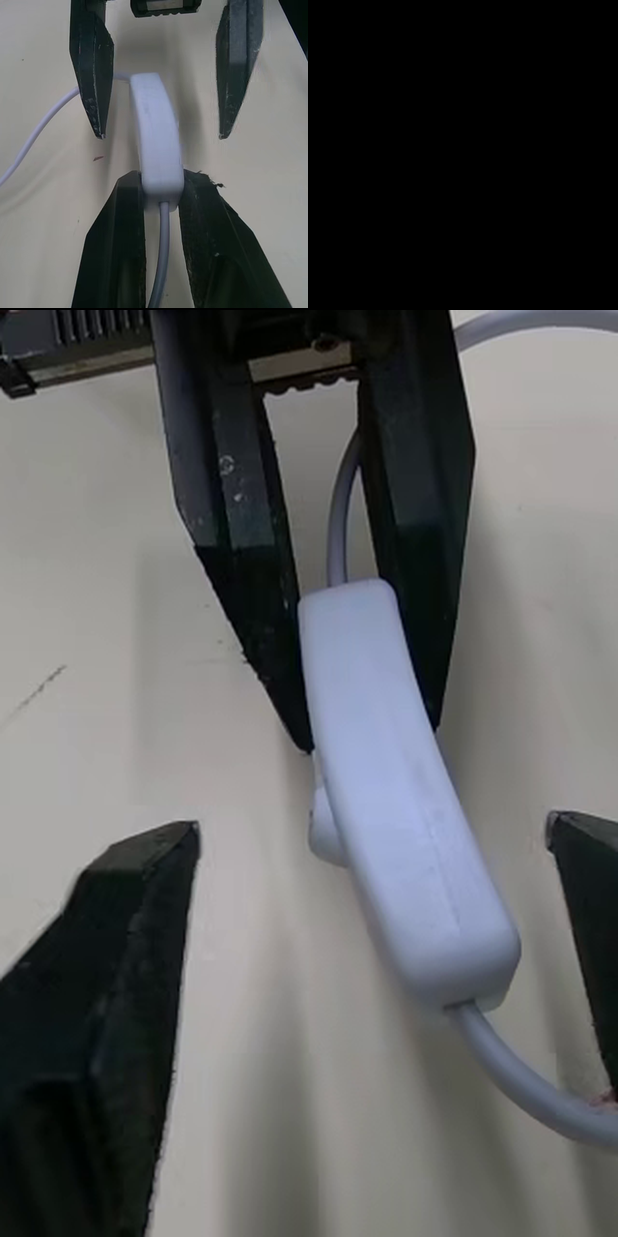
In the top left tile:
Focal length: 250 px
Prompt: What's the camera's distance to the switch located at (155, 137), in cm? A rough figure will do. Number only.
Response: 9

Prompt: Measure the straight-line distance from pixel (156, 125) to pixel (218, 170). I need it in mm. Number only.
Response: 87

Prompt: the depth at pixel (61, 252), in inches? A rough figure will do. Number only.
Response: 6

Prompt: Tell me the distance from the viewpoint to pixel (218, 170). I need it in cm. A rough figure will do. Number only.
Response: 16

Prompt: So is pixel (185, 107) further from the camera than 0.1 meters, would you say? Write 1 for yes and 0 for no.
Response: 1

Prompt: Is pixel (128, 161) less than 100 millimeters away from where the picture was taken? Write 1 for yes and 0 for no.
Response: 0

